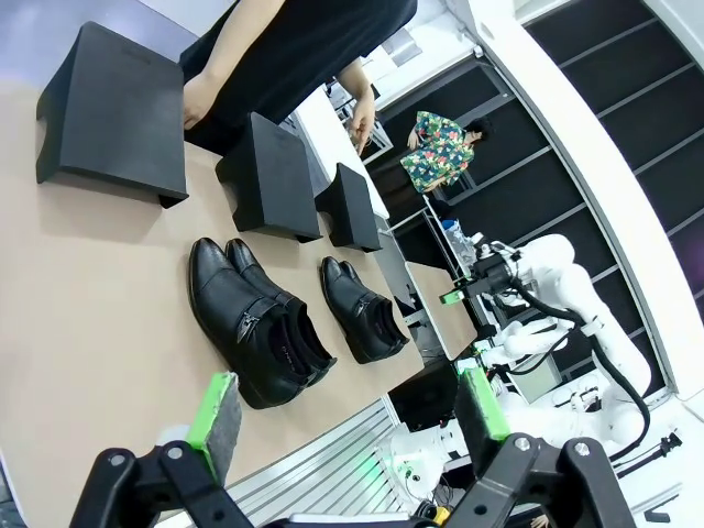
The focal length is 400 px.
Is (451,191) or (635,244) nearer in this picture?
(635,244)

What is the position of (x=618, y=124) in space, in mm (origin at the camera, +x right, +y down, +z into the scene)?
(3231, -1755, 3836)

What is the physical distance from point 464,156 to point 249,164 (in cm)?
295.7

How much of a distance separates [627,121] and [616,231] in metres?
1.389

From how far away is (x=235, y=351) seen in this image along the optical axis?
51.6 centimetres

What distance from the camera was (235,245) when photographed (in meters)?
0.642

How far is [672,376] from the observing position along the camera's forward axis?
3.390 m

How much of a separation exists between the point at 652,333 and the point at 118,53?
517.3 centimetres

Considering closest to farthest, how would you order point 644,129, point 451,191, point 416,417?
point 416,417 < point 644,129 < point 451,191

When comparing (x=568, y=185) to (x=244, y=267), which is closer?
(x=244, y=267)

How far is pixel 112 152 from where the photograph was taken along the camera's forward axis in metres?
0.421

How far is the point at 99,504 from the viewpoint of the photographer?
0.071 meters

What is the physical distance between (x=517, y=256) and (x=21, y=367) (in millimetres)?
938

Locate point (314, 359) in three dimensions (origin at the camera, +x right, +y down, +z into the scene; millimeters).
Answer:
(-54, 129, 568)

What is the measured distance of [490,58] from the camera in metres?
4.778

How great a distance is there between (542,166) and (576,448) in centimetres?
528.1

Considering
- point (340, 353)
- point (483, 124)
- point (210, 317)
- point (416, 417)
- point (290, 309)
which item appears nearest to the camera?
point (210, 317)

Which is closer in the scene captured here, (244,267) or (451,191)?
(244,267)

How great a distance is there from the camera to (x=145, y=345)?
0.436 meters

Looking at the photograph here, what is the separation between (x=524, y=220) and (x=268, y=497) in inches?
191.01

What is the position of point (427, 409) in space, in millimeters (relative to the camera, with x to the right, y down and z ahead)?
(439, 805, 2180)

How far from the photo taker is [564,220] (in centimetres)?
446.2

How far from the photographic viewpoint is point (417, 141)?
334.9 centimetres
